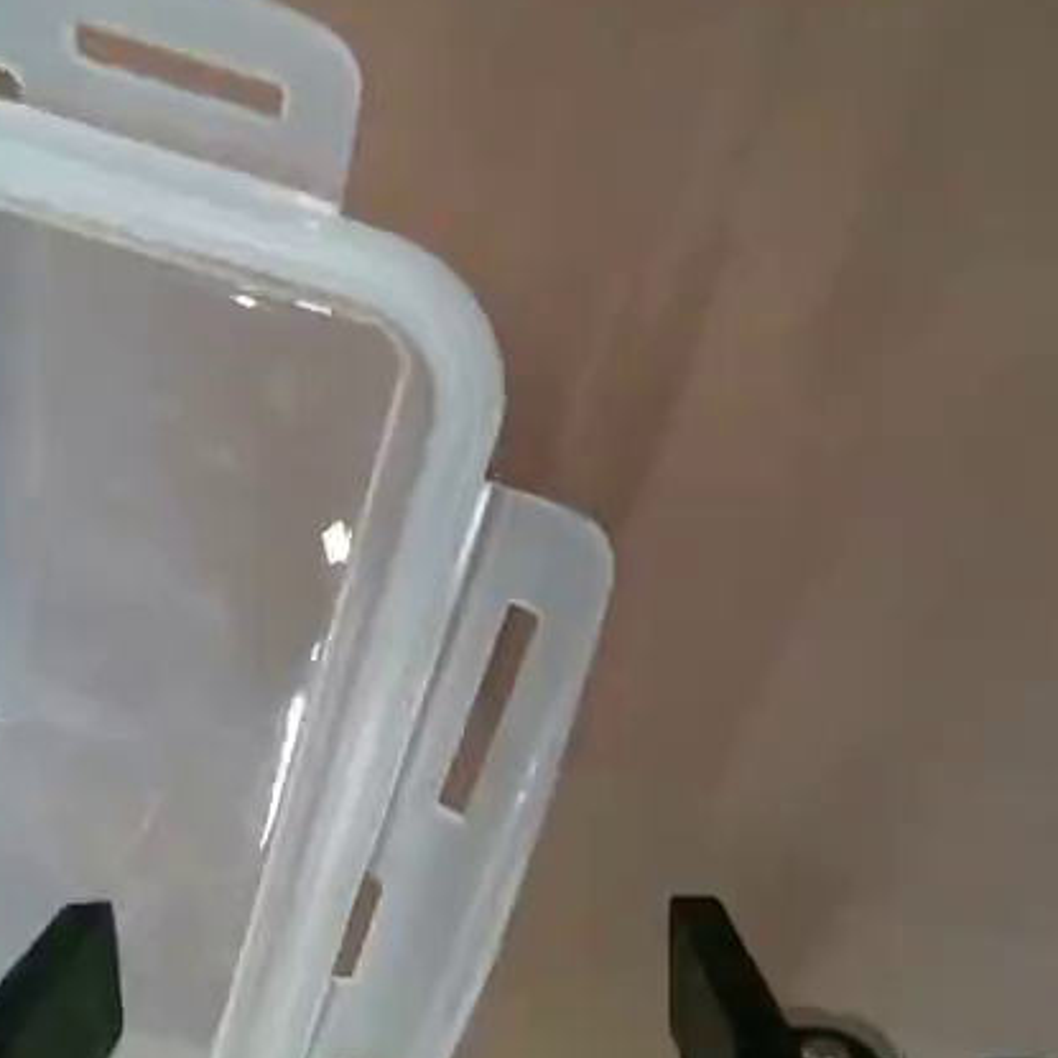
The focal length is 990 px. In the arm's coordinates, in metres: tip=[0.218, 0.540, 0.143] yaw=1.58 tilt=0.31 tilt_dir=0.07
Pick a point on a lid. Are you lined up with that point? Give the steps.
Lid: at (87, 518)
Spot straight below the gripper: (410, 741)
Gap right in the image ≈ -0.091 m
Gap up in the image ≈ 0.015 m
Image right, in the arm's axes = (cos(yaw), sin(yaw)) = (cos(1.58), sin(1.58)) = (-0.009, 1.000)
Image up, in the arm's axes = (-sin(yaw), cos(yaw)) = (-1.000, -0.009)
Move = gap right · image right + gap up · image up = -0.091 · (-0.009, 1.000) + 0.015 · (-1.000, -0.009) = (-0.014, -0.091) m
New position = tip + move = (0.218, 0.540) + (-0.014, -0.091) = (0.204, 0.449) m
Distance to move = √((-0.014)² + (-0.091)²) = 0.092 m
Lined up (within 0.02 m)? 0.092 ≥ 0.02, so no
